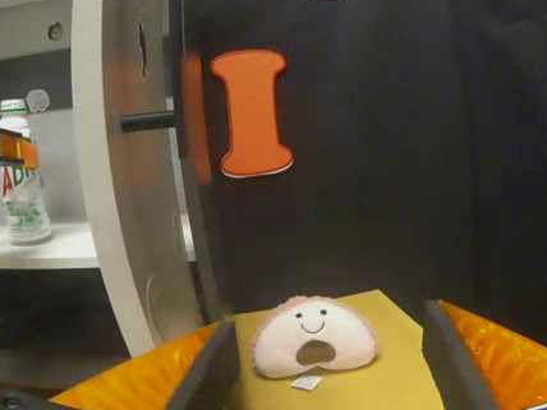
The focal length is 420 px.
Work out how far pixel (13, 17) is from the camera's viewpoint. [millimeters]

The depth is 609 mm.

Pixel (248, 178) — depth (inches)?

Maybe 34.9 in.

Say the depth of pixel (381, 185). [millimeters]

It's 953 mm away.

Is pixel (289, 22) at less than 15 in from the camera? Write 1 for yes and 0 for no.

0

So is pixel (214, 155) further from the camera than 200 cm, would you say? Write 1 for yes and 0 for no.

0

